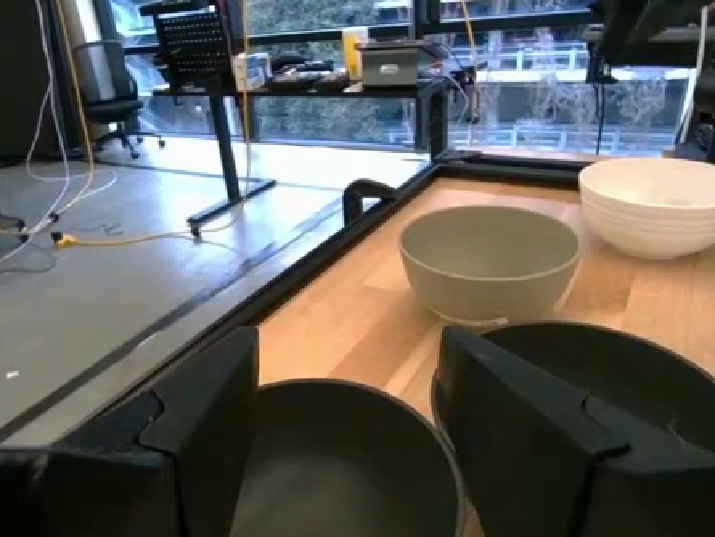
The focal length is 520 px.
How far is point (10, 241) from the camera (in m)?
2.991
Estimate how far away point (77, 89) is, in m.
3.923
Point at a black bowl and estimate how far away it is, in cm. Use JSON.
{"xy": [352, 479], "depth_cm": 29.5}
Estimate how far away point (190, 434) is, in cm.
6.2
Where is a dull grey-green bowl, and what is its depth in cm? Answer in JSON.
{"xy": [490, 254], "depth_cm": 50.8}
